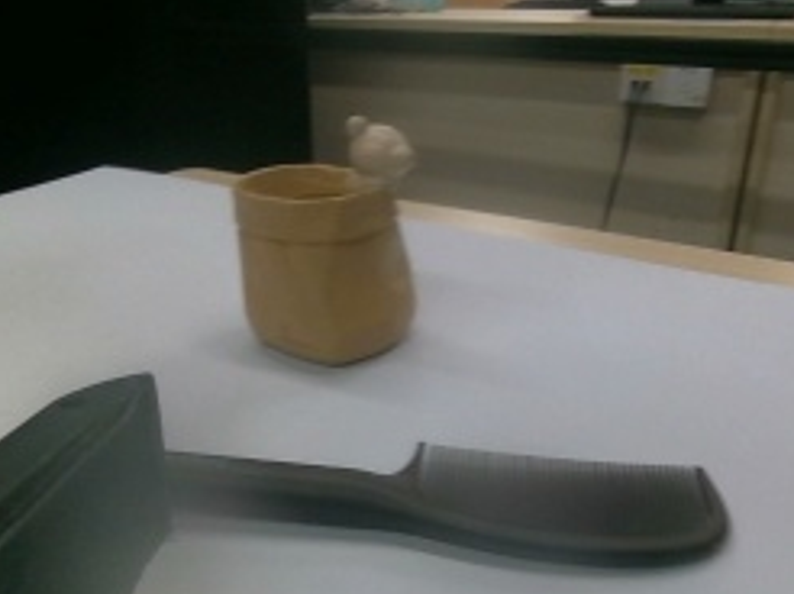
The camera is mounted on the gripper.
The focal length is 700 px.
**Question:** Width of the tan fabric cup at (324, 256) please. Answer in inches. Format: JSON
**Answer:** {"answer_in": 3.0}

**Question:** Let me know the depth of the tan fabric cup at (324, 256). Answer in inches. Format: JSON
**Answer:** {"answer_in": 12.0}

